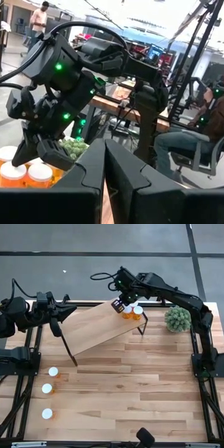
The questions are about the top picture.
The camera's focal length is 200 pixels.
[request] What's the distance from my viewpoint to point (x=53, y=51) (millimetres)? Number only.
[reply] 268
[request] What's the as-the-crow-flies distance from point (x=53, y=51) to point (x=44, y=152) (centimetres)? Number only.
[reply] 15
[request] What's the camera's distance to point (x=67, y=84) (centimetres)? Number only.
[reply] 30
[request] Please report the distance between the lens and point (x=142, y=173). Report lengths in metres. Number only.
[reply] 0.07
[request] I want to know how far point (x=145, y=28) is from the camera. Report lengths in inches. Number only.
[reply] 193
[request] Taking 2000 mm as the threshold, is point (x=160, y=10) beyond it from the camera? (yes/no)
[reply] yes
